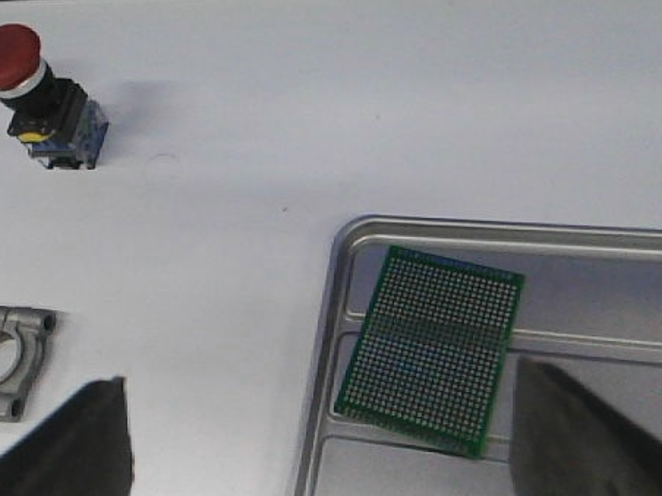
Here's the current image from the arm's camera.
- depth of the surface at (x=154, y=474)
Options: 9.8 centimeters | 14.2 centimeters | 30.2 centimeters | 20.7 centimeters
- 30.2 centimeters
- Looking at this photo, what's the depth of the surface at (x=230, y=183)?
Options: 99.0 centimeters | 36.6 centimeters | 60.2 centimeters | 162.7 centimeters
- 36.6 centimeters
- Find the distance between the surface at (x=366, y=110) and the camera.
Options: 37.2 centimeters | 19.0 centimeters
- 37.2 centimeters
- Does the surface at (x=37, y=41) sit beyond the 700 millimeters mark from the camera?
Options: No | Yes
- No
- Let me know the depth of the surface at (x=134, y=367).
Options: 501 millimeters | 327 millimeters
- 327 millimeters
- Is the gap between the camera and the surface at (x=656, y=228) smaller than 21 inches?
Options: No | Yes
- Yes
